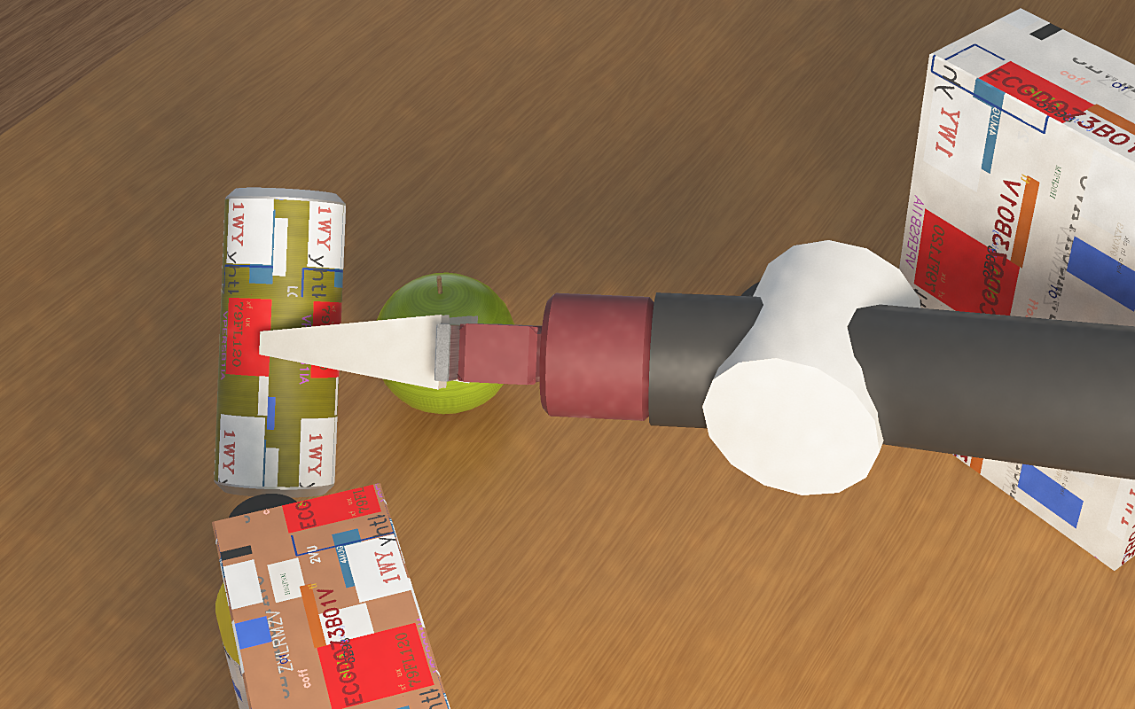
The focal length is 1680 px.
> Range to the can at 274,294?
1. 28.4 in
2. 17.6 in
3. 46.0 in
4. 10.8 in
1. 28.4 in
> From where this photo was taken, how far away is pixel 143,473?
1. 34.5 in
2. 127.3 in
3. 66.2 in
4. 244.5 in
1. 34.5 in
> What's the depth to pixel 396,23?
1. 141.2 in
2. 81.9 in
3. 47.5 in
4. 27.6 in
3. 47.5 in
> How much distance separates the camera from pixel 332,658?
1. 20.4 in
2. 12.1 in
3. 7.1 in
4. 34.6 in
1. 20.4 in
> Which one is closer to the lens, pixel 660,410 or pixel 628,27, in this image?
1. pixel 660,410
2. pixel 628,27
1. pixel 660,410
> Tell me the distance between the camera and pixel 852,231.
1. 57.7 in
2. 39.9 in
3. 27.7 in
2. 39.9 in
> From where this photo was taken, how far away is pixel 662,432?
1. 16.5 in
2. 35.0 in
2. 35.0 in
